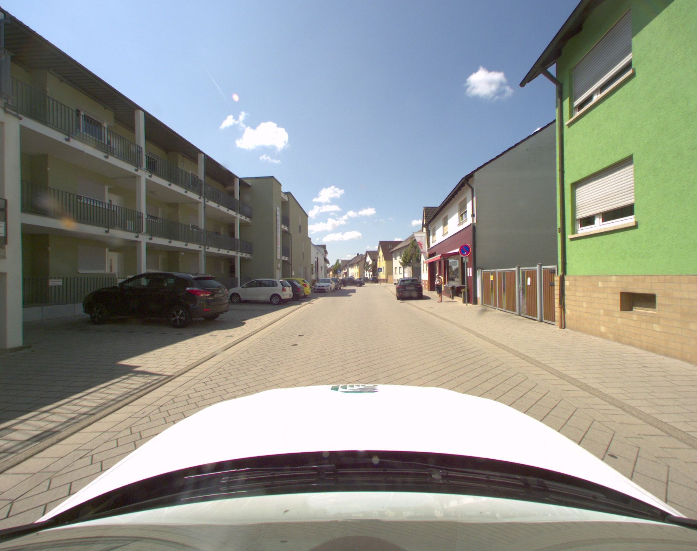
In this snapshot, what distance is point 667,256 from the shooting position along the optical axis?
16.2ft

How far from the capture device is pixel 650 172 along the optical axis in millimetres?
5246

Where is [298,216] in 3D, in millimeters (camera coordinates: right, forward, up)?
(-5745, 33063, 6621)

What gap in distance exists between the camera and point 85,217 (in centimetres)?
1257

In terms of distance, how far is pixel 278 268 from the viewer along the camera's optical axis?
2625 cm

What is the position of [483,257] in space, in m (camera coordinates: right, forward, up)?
(6.73, 14.38, 0.89)

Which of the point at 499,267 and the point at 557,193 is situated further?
the point at 499,267

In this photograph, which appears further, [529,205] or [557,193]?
[529,205]

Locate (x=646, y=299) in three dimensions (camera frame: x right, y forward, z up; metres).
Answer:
(5.69, 5.49, -0.46)

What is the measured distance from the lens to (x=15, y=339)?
5984 millimetres

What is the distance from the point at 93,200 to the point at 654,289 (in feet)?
54.9

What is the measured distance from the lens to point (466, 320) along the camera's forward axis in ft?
31.3

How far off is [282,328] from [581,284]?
26.1 ft

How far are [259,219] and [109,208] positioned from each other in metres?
12.4

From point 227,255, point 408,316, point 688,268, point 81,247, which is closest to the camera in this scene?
point 688,268

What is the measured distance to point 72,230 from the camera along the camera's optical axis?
422 inches

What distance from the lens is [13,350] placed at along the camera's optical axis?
587cm

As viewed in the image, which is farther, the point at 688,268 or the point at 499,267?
the point at 499,267

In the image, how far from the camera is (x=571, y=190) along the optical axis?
7.37m

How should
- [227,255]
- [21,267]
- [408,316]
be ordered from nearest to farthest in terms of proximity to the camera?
1. [21,267]
2. [408,316]
3. [227,255]

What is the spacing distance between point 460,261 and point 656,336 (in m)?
12.6

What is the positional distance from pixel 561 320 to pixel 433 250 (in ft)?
59.9

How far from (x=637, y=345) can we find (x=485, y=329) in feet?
9.83
